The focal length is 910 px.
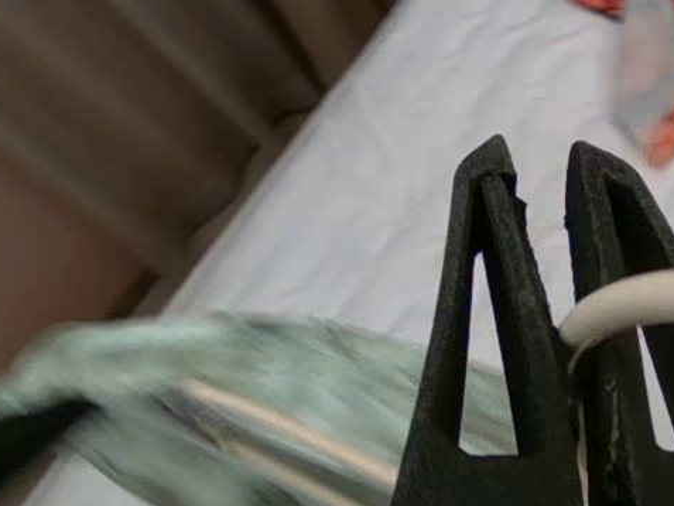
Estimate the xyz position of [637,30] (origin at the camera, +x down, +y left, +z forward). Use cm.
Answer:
(-23.2, -31.3, 90.4)

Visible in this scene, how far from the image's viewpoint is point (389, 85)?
1.09 m

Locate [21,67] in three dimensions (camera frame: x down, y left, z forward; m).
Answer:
(-0.330, 0.546, 1.690)

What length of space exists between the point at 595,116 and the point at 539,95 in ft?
0.25

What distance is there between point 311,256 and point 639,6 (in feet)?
1.47

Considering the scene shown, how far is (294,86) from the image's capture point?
2004 mm

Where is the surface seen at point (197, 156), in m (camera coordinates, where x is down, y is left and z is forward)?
(-0.207, 0.288, 1.990)

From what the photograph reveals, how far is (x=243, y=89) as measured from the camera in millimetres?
1960

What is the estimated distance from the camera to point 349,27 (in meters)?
1.80

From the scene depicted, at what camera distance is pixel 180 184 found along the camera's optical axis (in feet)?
6.51

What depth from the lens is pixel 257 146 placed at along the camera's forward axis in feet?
6.65

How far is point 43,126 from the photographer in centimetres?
174.9

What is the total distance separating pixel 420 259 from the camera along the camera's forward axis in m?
0.94

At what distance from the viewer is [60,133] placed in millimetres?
1775
